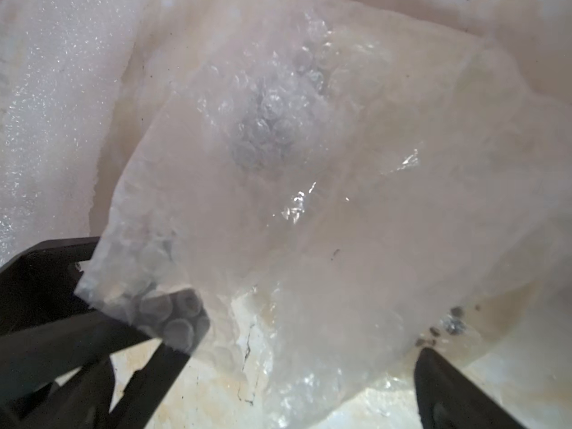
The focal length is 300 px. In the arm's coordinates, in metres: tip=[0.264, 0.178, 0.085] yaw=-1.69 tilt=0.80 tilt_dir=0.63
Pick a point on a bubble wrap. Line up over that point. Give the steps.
Bubble wrap: pixel (61, 16)
Where the gripper would land: (344, 317)
Error right in the image: about -0.342 m
Error up in the image: about 0.281 m
Image right, in the arm's axes = (cos(yaw), sin(yaw)) = (cos(-1.69), sin(-1.69)) = (-0.119, -0.993)
Image up, in the arm's axes = (-sin(yaw), cos(yaw)) = (0.993, -0.119)
Move = error right * image right + error up * image up = -0.342 * (-0.119, -0.993) + 0.281 * (0.993, -0.119) = (0.320, 0.306) m
Target = tip + move = (0.264, 0.178) + (0.320, 0.306) = (0.584, 0.484) m
Length of the move = sqrt(0.320^2 + 0.306^2) = 0.443 m
Lined up before the move (within 0.02 m)? 0.443 >= 0.02, so no
